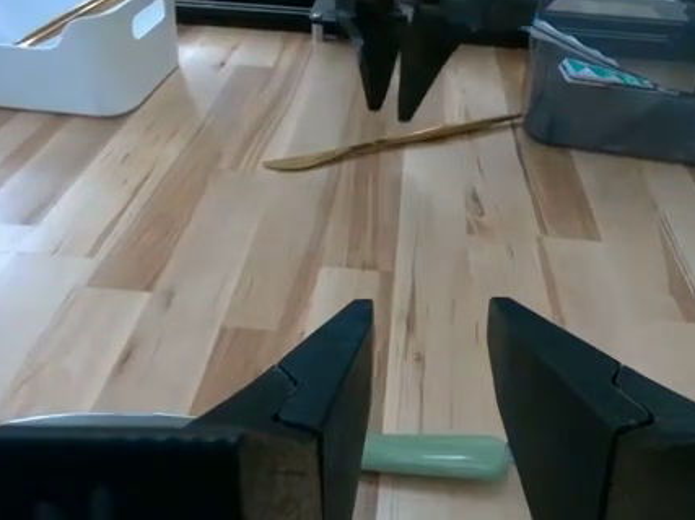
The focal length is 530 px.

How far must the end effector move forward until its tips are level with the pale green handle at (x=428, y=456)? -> Around 7.9 cm to go.
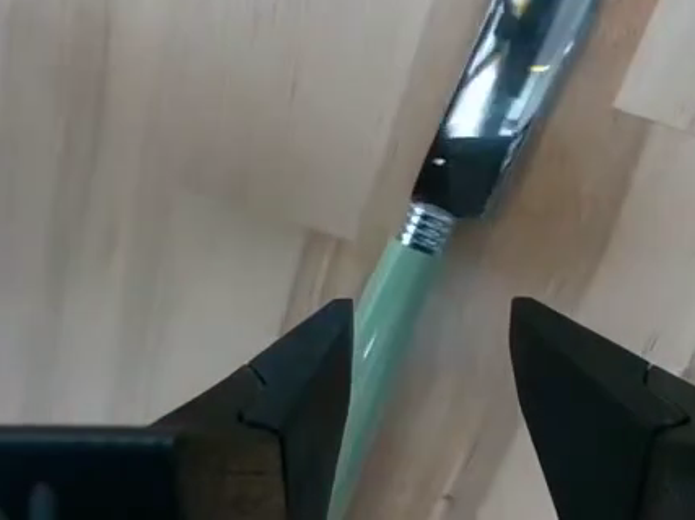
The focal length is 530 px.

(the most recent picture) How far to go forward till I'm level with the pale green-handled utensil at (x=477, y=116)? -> 2.1 cm in the pointing direction.
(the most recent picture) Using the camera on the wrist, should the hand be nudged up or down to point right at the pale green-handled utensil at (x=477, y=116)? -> Camera frame says up.
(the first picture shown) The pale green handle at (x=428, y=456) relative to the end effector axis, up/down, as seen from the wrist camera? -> 10.8 cm down relative to the gripper axis.
